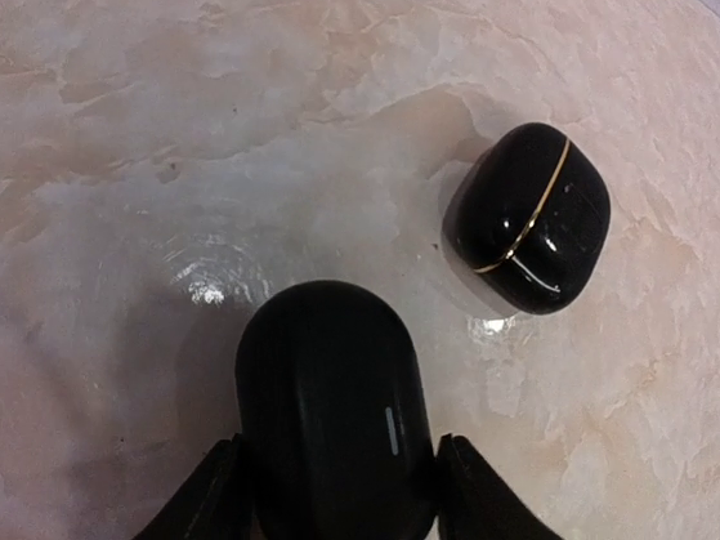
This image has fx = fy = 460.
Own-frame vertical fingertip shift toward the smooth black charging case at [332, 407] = up
